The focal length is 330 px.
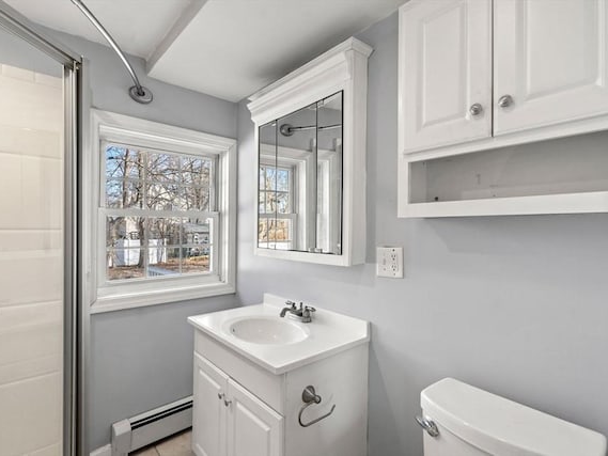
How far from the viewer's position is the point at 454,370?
1.21 m

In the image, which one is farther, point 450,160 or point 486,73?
point 450,160

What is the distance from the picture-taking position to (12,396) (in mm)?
1250

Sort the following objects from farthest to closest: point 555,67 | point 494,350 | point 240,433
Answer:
point 240,433 > point 494,350 > point 555,67

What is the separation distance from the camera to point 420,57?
1.12 m

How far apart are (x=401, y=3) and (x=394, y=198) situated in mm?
798

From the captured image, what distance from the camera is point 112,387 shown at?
6.12 feet

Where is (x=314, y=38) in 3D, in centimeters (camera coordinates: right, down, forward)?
(5, -91, 157)

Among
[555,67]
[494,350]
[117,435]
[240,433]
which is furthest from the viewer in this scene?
[117,435]

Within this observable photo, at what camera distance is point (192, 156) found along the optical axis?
7.58 feet

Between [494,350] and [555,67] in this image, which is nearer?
[555,67]

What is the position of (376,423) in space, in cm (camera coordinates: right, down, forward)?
(33, 88, 146)

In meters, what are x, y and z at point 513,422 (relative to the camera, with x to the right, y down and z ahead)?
(0.59, 0.55, 0.92)

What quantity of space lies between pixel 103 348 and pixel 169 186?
1.06 m

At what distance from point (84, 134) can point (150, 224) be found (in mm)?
960

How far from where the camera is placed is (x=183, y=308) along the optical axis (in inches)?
85.0

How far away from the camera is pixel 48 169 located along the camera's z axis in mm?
1243

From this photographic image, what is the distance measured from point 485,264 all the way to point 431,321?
12.3 inches

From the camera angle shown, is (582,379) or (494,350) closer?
(582,379)

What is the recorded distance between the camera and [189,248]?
232cm

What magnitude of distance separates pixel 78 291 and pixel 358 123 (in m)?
1.35

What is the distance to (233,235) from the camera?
7.81ft

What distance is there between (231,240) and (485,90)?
72.6 inches
